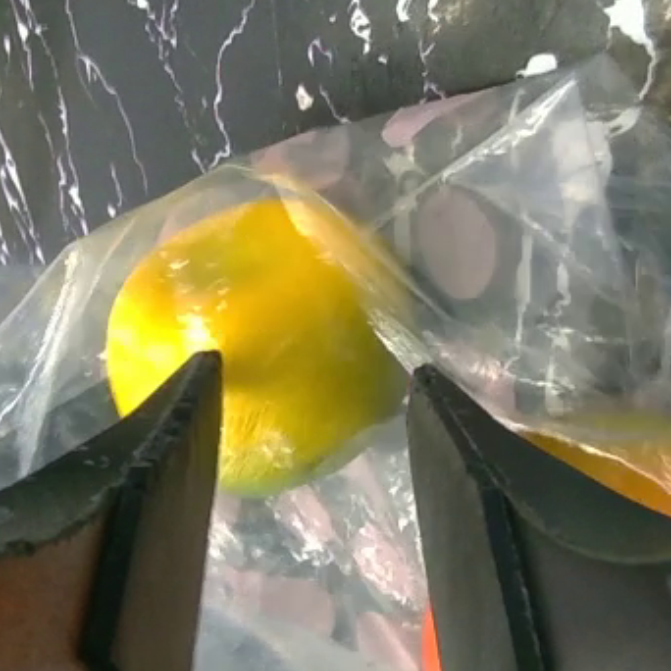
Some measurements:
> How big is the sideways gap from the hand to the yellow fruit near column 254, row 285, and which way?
left 1.2 cm
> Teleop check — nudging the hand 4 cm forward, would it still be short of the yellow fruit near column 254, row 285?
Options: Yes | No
No
